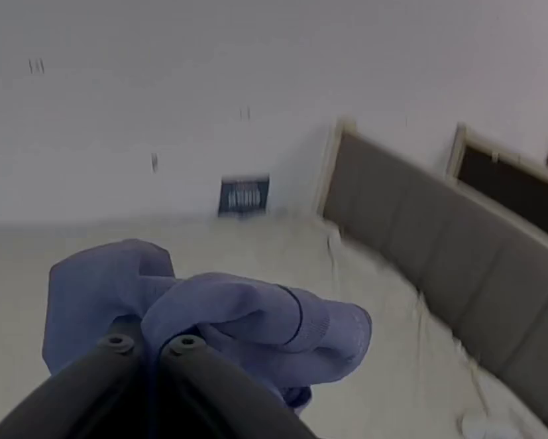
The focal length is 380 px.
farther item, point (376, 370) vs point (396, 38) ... point (396, 38)
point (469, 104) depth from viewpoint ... 1615 mm
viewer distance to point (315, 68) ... 1120 mm
